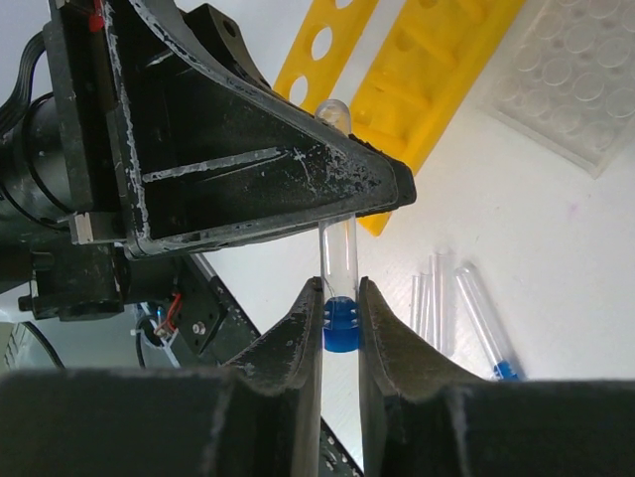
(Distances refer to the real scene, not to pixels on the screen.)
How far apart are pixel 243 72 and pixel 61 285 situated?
1.020 feet

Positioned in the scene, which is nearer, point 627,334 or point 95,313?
point 627,334

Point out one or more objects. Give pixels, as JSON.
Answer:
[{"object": "clear gridded plastic rack", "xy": [607, 79]}, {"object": "small clear plastic tube", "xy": [337, 254]}]

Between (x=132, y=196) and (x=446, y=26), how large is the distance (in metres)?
0.241

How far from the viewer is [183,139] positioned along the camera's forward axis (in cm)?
15.3

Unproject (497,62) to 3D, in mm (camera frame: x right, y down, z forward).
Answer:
(119, -116, 274)

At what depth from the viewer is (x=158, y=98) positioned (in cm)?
15.2

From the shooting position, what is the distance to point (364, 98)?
1.071ft

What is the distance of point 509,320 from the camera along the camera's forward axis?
270mm

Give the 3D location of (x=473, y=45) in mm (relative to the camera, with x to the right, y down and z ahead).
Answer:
(102, -126, 272)

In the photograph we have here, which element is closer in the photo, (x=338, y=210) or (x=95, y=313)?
(x=338, y=210)

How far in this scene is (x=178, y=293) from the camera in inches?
19.23

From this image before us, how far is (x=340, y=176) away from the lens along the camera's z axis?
131 millimetres

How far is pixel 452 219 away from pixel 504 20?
0.132 meters

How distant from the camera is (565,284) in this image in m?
0.248

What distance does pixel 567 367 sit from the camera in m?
0.248

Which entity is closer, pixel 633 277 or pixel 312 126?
pixel 312 126

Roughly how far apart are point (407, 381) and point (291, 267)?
32.8 centimetres
